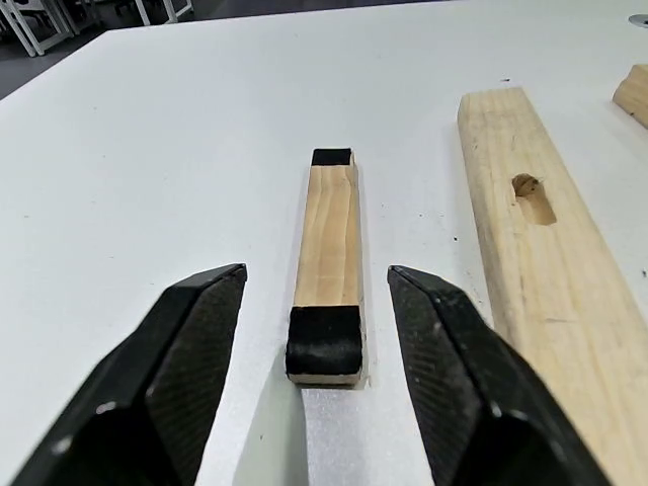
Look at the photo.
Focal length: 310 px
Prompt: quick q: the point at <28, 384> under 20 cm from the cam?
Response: yes

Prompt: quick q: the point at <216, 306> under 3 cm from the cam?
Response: no

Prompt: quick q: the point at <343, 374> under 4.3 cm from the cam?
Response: no

